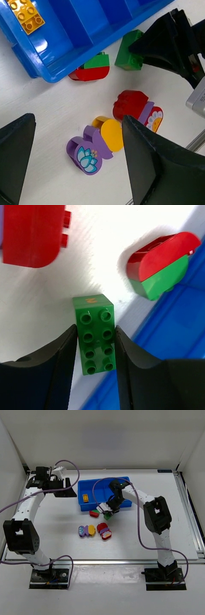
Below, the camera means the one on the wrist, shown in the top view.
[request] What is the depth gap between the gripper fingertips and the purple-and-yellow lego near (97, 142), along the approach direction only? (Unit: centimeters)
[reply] Roughly 8.0cm.
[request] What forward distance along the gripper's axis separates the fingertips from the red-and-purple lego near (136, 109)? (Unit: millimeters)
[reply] 142mm.
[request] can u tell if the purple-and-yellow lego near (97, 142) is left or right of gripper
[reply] Looks like right.
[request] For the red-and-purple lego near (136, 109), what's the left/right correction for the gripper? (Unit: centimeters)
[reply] It's 9.8cm right.
